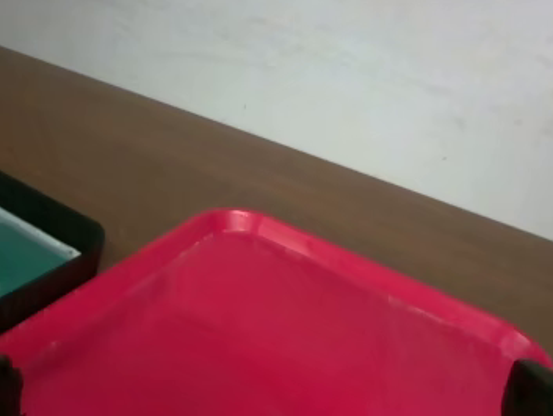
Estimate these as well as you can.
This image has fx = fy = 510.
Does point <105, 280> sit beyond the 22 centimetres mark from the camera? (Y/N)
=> Y
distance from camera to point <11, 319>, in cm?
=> 29.9 centimetres
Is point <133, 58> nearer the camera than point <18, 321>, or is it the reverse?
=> Point <18, 321>
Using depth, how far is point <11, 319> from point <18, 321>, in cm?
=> 0.6 centimetres
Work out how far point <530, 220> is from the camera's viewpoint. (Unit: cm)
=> 59.8 centimetres
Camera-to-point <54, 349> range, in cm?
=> 31.0 centimetres
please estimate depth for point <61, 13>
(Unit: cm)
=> 76.4 centimetres
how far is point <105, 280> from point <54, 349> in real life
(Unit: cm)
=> 5.8 centimetres
